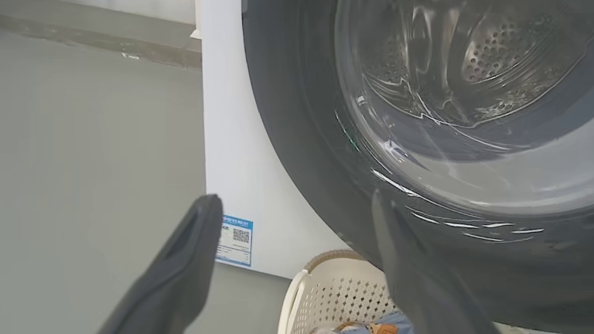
lens-to-point at (x=377, y=32) distance	40.9 centimeters
lens-to-point at (x=519, y=144) distance	44.6 centimeters
lens-to-point at (x=227, y=29) distance	40.9 centimeters
lens-to-point at (x=492, y=71) distance	41.8 centimeters
lens-to-point at (x=35, y=53) distance	124.3 centimeters
lens-to-point at (x=566, y=34) distance	37.3 centimeters
viewer distance to the point at (x=185, y=88)	115.3 centimeters
Euclidean the point at (x=185, y=88)–the point at (x=492, y=71)	93.1 centimeters
